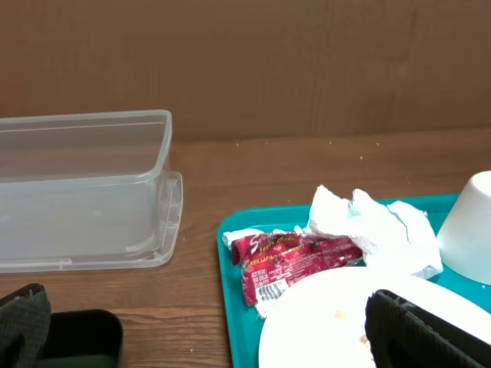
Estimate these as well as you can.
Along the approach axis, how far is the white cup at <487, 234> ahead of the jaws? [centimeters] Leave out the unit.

16

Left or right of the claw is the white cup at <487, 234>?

right

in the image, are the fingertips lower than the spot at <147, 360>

no

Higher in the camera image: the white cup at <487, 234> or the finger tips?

the white cup at <487, 234>

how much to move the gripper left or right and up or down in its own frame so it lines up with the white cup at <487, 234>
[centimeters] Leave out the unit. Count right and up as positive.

[24, -9]

